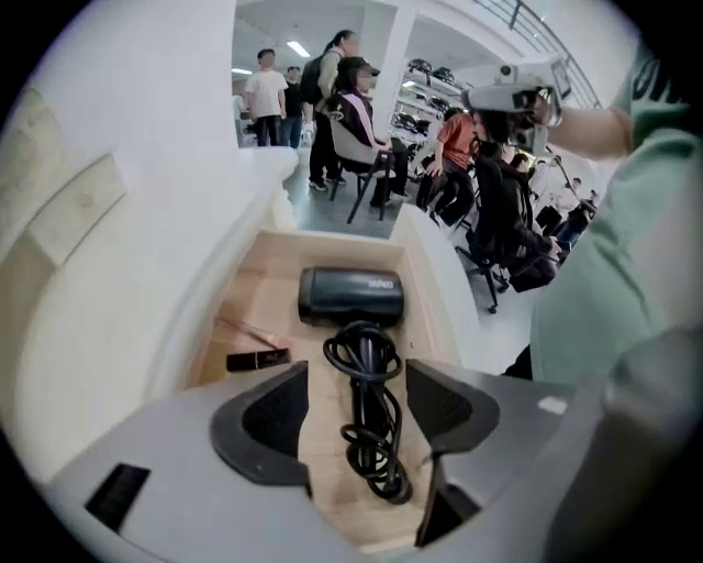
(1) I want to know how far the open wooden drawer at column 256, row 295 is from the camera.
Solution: 8.7 in.
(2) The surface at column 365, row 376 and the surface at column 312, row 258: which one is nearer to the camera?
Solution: Pretty sure it's the surface at column 365, row 376.
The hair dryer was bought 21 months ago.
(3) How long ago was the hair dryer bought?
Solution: The hair dryer was bought 21 months ago.
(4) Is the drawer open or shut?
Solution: Open.
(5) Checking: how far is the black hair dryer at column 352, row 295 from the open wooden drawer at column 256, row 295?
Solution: Around 5.8 in.
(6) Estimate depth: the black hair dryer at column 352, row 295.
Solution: 6.9 in or so.
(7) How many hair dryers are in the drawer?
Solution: There is one hair dryer in the drawer.
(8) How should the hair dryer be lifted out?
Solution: Grip it firmly by its body or handle, and keep the cord from snagging on the drawer.
